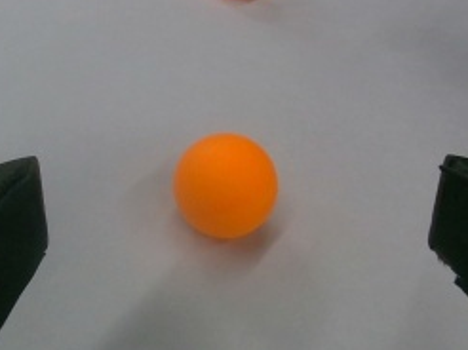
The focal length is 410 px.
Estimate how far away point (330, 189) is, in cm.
19.6
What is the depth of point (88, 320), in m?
0.139
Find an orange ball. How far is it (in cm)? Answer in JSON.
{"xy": [225, 179], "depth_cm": 14.4}
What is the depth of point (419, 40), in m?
0.318
